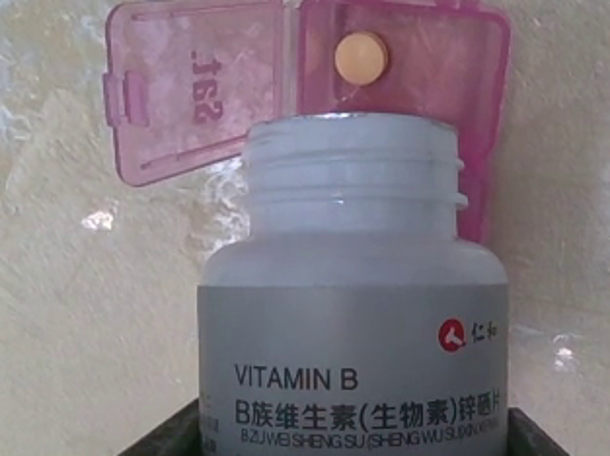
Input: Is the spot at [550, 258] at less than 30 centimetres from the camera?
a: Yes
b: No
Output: a
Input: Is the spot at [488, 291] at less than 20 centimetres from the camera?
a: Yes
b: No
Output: a
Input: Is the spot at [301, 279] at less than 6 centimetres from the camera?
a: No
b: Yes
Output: a
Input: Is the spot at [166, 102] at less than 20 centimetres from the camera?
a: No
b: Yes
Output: b
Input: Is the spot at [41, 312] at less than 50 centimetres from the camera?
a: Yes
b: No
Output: a
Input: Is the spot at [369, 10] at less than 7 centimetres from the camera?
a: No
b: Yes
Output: a
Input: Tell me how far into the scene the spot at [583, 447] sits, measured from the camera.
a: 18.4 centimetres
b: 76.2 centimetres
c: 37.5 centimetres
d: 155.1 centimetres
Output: a
